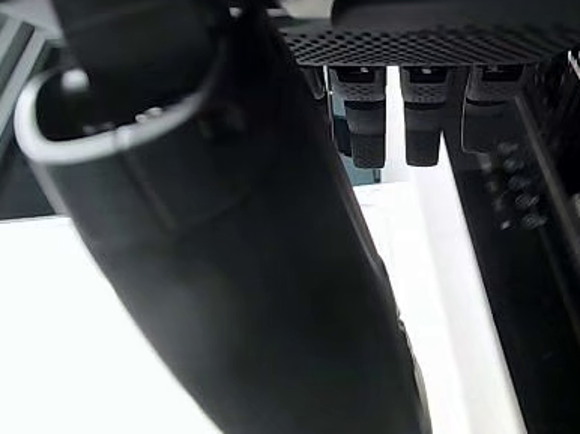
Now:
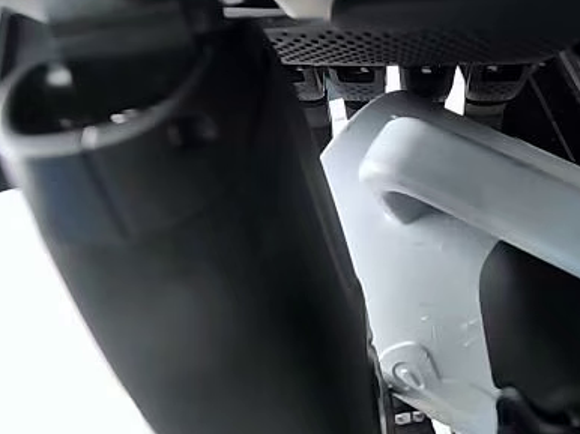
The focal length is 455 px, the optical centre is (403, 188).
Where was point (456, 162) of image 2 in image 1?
out of view
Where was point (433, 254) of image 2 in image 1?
out of view
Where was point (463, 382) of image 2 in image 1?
out of view
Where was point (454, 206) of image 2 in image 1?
out of view
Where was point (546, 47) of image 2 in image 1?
on the gripper
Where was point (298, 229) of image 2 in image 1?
on the gripper
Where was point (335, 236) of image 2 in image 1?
on the gripper
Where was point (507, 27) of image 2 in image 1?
on the gripper
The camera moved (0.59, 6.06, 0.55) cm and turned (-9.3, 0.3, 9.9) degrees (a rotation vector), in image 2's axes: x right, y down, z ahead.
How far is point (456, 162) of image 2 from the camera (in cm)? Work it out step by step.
In image 1: out of view, so can't triangulate
Estimated depth ~ 9.0 cm
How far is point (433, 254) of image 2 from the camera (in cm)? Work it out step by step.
In image 1: out of view, so can't triangulate
Estimated depth ~ 9.8 cm
